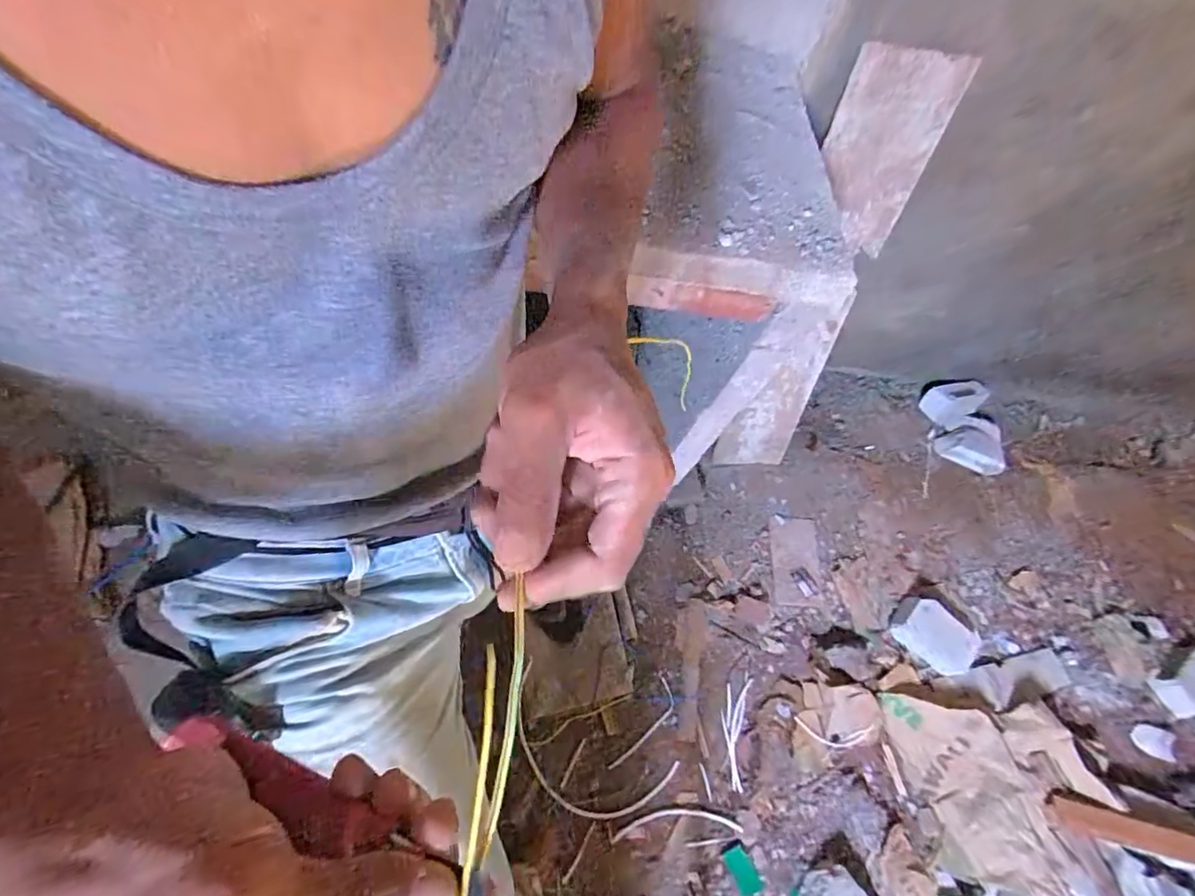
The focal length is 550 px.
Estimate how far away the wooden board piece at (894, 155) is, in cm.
102.9
